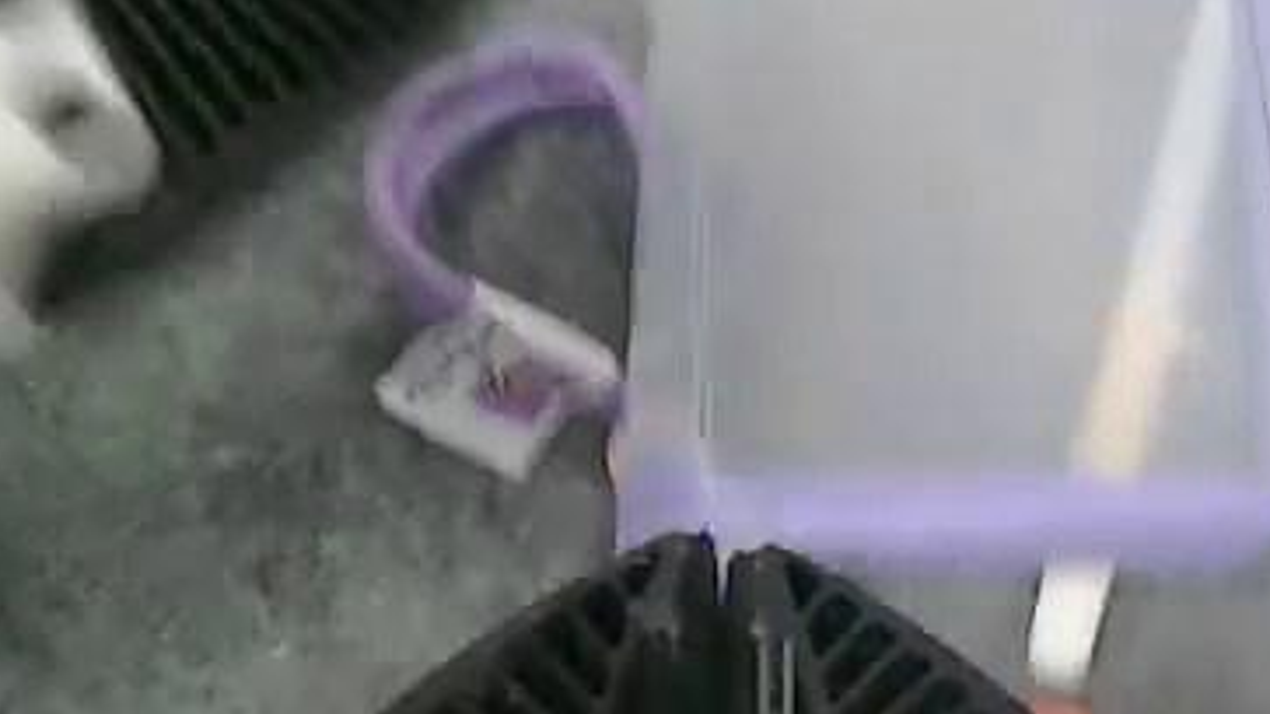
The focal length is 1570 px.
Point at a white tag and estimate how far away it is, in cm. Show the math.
Location: (498, 376)
Edge pixels: (422, 335), (566, 422)
Span in the image = sqrt((566 - 422)^2 + (422 - 335)^2) = 168 px
True span ≈ 2.9 cm
Distance from the camera = focal length * true span / span in the image = 1570 * 2.9 / 168 = 27.1 cm
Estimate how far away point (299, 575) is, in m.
0.262
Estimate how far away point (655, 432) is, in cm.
27.9
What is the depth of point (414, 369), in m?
0.272
